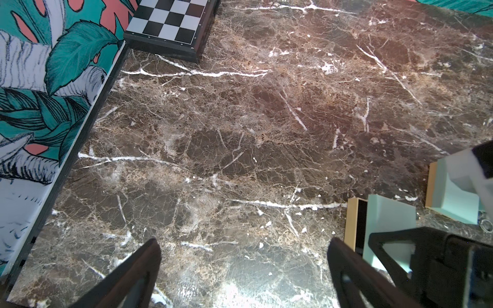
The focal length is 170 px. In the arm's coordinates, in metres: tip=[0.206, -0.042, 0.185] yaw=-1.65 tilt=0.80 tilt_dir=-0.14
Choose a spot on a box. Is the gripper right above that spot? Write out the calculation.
Box: at (386, 221)
Going straight down, the gripper lands at: (234, 225)
Gap right in the picture ≈ 0.184 m
Gap up in the picture ≈ 0.007 m
Picture right, in the arm's axes = (cos(yaw), sin(yaw)) = (cos(-1.65), sin(-1.65)) = (-0.079, -0.997)
Picture up, in the arm's axes = (-sin(yaw), cos(yaw)) = (0.997, -0.079)
Move = gap right · picture right + gap up · picture up = 0.184 · (-0.079, -0.997) + 0.007 · (0.997, -0.079) = (-0.008, -0.184) m
New position = tip + move = (0.206, -0.042) + (-0.008, -0.184) = (0.198, -0.226) m
Distance to move = √((-0.008)² + (-0.184)²) = 0.184 m
Lined up (within 0.02 m)? 0.184 ≥ 0.02, so no
